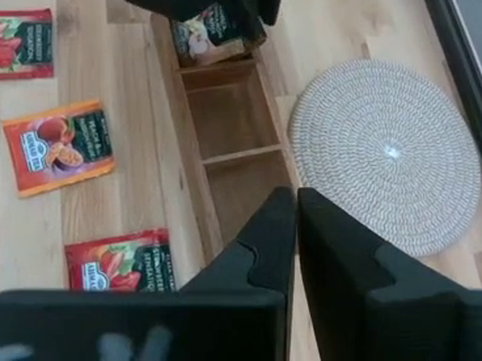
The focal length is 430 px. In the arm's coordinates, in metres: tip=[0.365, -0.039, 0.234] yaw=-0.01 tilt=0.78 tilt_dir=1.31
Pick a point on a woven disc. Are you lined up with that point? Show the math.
Woven disc: at (385, 152)
Going straight down, the gripper lands at: (190, 267)
Offset right in the image: about 0.176 m
Offset up in the image: about 0.108 m
Image right, in the arm's axes = (cos(yaw), sin(yaw)) = (cos(-0.01), sin(-0.01)) = (1.000, -0.010)
Image up, in the arm's axes = (-sin(yaw), cos(yaw)) = (0.010, 1.000)
Move = offset right * image right + offset up * image up = 0.176 * (1.000, -0.010) + 0.108 * (0.010, 1.000) = (0.177, 0.106) m
Goal = tip + move = (0.365, -0.039) + (0.177, 0.106) = (0.542, 0.067) m
Length of the move = sqrt(0.177^2 + 0.106^2) = 0.206 m
Lined up (within 0.02 m)? 0.206 >= 0.02, so no
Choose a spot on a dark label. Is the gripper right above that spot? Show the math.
Dark label: at (91, 143)
Going straight down, the gripper lands at: (190, 267)
Offset right in the image: about -0.086 m
Offset up in the image: about 0.094 m
Image right, in the arm's axes = (cos(yaw), sin(yaw)) = (cos(-0.01), sin(-0.01)) = (1.000, -0.010)
Image up, in the arm's axes = (-sin(yaw), cos(yaw)) = (0.010, 1.000)
Move = offset right * image right + offset up * image up = -0.086 * (1.000, -0.010) + 0.094 * (0.010, 1.000) = (-0.085, 0.095) m
Goal = tip + move = (0.365, -0.039) + (-0.085, 0.095) = (0.280, 0.056) m
Length of the move = sqrt((-0.085)^2 + 0.095^2) = 0.127 m
Lined up (within 0.02 m)? 0.127 >= 0.02, so no
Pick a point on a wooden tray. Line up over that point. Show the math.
Wooden tray: at (219, 140)
Going straight down, the gripper lands at: (190, 267)
Offset right in the image: about 0.018 m
Offset up in the image: about 0.105 m
Image right, in the arm's axes = (cos(yaw), sin(yaw)) = (cos(-0.01), sin(-0.01)) = (1.000, -0.010)
Image up, in the arm's axes = (-sin(yaw), cos(yaw)) = (0.010, 1.000)
Move = offset right * image right + offset up * image up = 0.018 * (1.000, -0.010) + 0.105 * (0.010, 1.000) = (0.019, 0.105) m
Goal = tip + move = (0.365, -0.039) + (0.019, 0.105) = (0.384, 0.066) m
Length of the move = sqrt(0.019^2 + 0.105^2) = 0.107 m
Lined up to begin with (within 0.02 m)? 0.107 >= 0.02, so no
